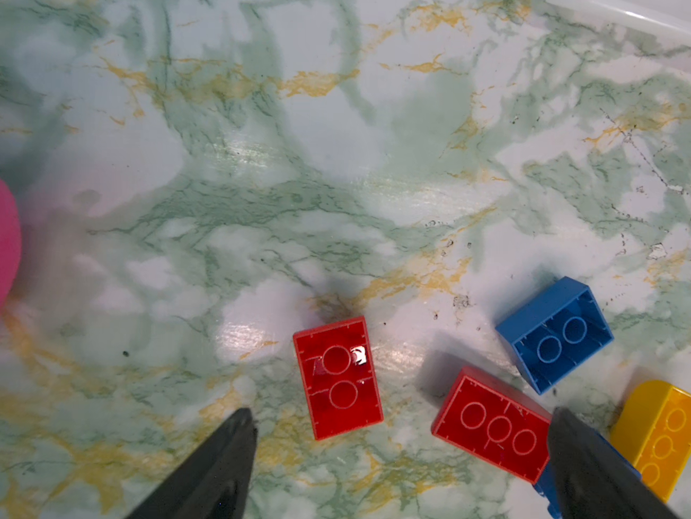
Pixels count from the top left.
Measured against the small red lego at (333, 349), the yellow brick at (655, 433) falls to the right in the image.
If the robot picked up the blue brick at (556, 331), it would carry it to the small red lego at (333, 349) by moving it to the left in the frame.
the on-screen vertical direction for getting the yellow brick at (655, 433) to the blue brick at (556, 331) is up
